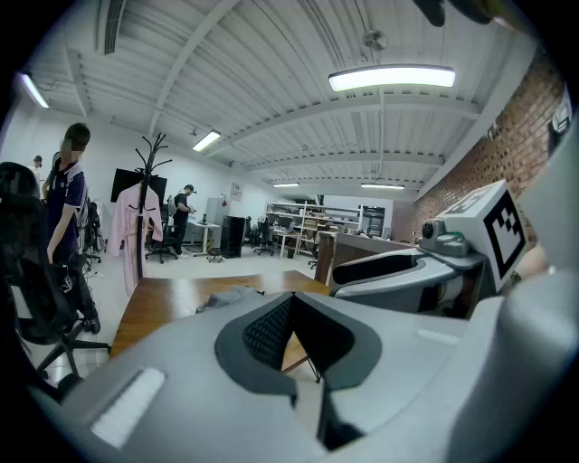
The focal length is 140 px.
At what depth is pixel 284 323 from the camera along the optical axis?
0.285 feet

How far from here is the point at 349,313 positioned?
6.6 cm

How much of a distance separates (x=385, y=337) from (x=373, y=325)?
1.0 cm

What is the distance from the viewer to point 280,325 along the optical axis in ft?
0.268

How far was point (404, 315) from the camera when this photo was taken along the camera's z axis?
5.3 cm

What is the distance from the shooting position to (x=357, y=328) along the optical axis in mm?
53

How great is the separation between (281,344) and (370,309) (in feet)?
0.229

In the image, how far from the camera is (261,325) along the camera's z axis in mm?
66

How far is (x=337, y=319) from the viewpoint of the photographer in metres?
0.062

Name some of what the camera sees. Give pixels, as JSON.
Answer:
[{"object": "garment", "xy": [230, 296]}]

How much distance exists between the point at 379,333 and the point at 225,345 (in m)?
0.068

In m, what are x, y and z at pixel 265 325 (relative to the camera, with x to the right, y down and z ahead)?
(-0.015, 0.060, 0.069)

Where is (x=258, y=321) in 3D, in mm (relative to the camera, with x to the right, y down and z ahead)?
(-18, 53, 64)

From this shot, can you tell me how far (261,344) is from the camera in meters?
0.065

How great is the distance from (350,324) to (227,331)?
60mm
